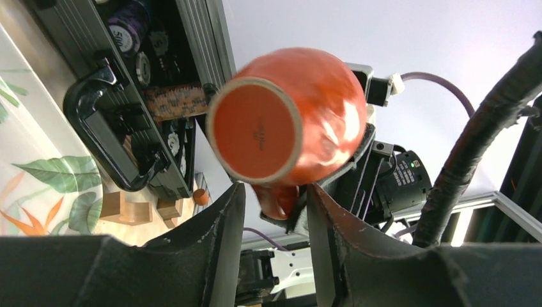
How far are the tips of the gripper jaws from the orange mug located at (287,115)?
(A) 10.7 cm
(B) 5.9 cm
(B) 5.9 cm

